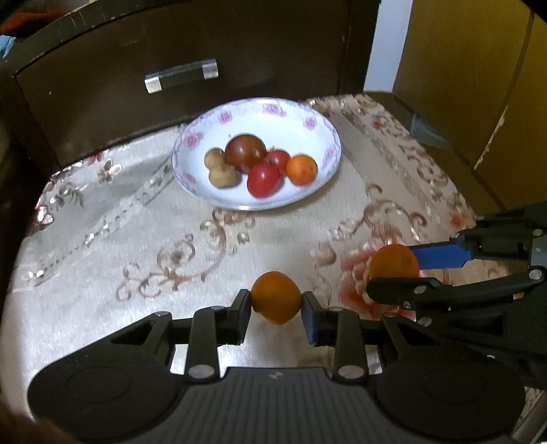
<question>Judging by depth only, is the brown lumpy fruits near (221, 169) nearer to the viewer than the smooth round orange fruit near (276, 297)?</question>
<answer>no</answer>
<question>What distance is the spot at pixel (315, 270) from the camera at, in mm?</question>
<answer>Roughly 217 mm.</answer>
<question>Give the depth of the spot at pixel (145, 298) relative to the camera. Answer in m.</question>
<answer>About 0.20 m from the camera.</answer>
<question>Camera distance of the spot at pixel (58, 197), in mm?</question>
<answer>256 mm from the camera.</answer>
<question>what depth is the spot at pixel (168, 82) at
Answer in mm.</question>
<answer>Estimated at 244 mm.</answer>
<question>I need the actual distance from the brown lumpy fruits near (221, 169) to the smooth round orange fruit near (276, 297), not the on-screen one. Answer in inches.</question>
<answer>Estimated: 6 in.</answer>
